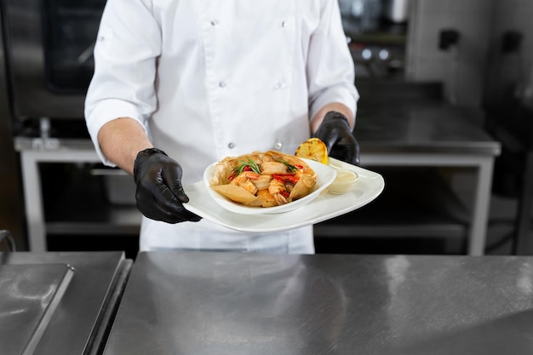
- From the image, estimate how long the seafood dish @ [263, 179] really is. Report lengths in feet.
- 0.5 feet.
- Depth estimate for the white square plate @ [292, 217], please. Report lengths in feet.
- 4.6 feet.
